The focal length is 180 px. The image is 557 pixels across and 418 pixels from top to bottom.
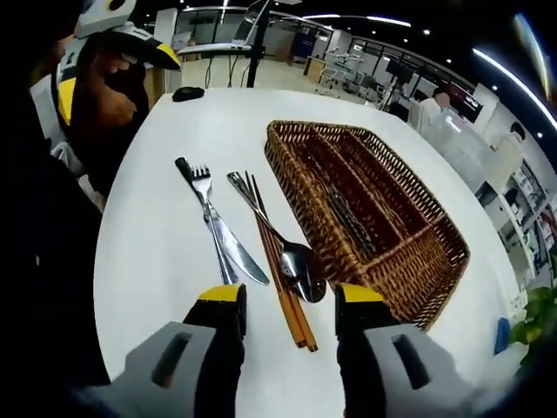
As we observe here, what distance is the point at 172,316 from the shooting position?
17.9cm

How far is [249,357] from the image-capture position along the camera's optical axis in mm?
163

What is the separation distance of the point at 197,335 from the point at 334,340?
0.216m

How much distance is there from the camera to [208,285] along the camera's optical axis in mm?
221

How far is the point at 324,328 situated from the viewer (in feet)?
0.673

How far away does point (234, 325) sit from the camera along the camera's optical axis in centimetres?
6.9

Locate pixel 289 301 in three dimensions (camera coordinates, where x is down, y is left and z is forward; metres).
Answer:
(0.129, -0.002, 0.218)

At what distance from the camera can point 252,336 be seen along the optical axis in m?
0.187

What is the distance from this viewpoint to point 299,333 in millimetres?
186

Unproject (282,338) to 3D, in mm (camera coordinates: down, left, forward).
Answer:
(173, 7, 190)

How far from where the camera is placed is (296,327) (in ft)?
0.631

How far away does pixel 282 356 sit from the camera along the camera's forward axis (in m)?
0.170

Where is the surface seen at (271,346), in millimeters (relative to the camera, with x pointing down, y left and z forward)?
(179, 20, 180)
